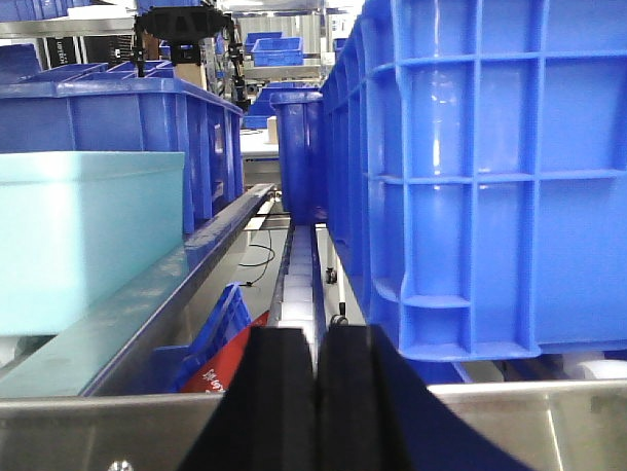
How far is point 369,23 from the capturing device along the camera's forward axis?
0.25 m

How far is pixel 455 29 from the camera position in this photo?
22.2cm

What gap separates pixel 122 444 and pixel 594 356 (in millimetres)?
231

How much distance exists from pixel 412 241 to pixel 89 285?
7.34 inches

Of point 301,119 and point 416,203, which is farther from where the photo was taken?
point 301,119

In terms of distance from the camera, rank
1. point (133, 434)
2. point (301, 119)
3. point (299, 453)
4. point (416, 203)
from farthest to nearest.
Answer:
1. point (301, 119)
2. point (416, 203)
3. point (133, 434)
4. point (299, 453)

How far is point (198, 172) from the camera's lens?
59.8 centimetres

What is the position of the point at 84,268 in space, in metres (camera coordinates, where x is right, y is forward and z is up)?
(-0.129, 0.289, -0.019)

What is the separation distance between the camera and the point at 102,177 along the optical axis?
30.9 cm

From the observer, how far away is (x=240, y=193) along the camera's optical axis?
87.9cm

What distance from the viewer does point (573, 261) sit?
0.25 meters

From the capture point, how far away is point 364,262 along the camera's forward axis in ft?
0.98

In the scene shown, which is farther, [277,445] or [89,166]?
[89,166]

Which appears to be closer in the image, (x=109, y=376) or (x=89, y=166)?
(x=109, y=376)

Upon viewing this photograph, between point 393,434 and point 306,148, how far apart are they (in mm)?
609

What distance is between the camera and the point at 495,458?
0.07 metres

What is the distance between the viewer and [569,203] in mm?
241

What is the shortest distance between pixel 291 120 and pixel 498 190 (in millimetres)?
458

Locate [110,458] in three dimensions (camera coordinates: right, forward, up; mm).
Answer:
(-75, 191, -82)

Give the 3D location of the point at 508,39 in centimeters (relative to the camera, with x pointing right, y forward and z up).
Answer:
(8.5, 22.3, 8.6)

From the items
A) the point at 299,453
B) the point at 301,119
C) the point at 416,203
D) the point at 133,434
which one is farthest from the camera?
the point at 301,119

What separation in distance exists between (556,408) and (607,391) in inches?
0.79

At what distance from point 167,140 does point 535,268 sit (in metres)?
0.40
